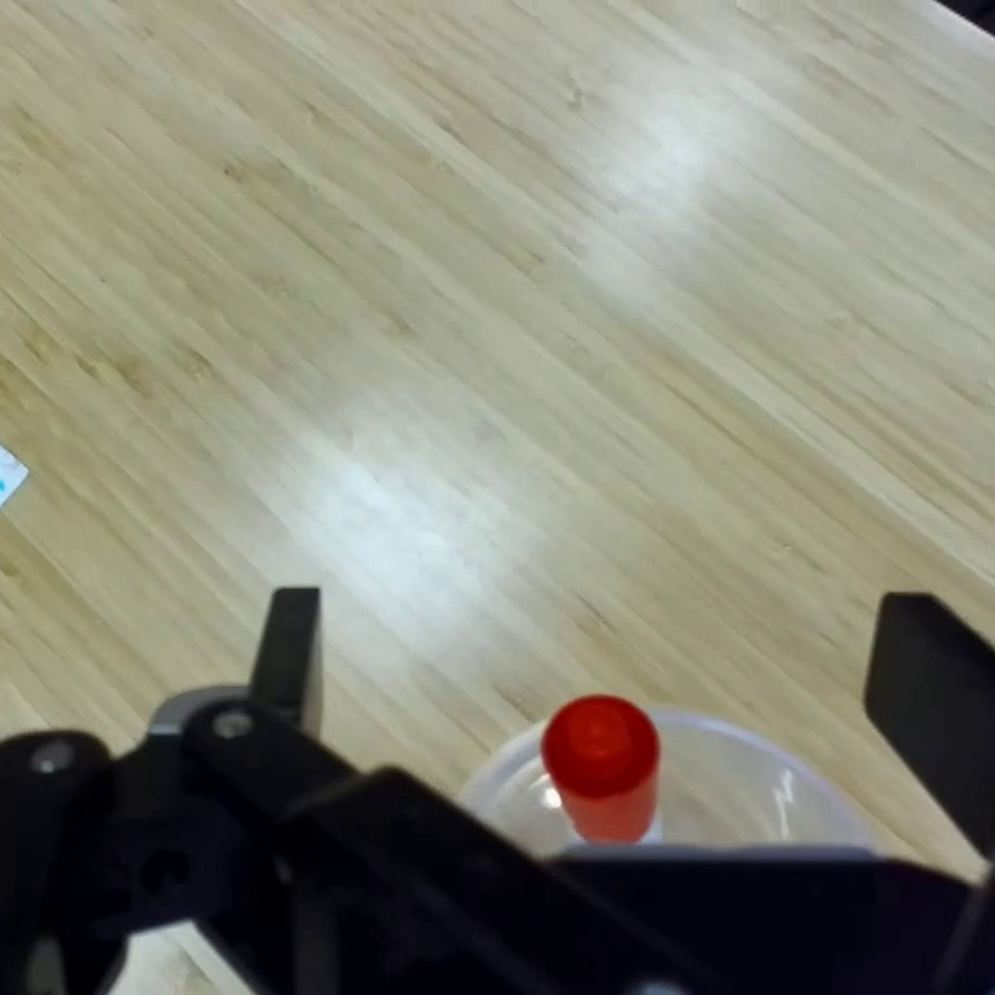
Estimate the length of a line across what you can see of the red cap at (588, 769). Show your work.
True size ≈ 1.7 cm
Edges: (546, 769), (657, 769)
Size in the image = 657 − 546 = 111 px
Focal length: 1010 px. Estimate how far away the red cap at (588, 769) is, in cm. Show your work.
Distance = focal length × true size / size in the image = 1010 × 1.7 / 111 = 15.5 cm
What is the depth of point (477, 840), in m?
0.089
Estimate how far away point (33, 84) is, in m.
0.378
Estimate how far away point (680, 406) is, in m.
0.320
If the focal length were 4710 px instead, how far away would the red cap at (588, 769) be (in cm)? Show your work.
Distance = focal length × true size / size in the image = 4710 × 1.7 / 111 = 72.1 cm
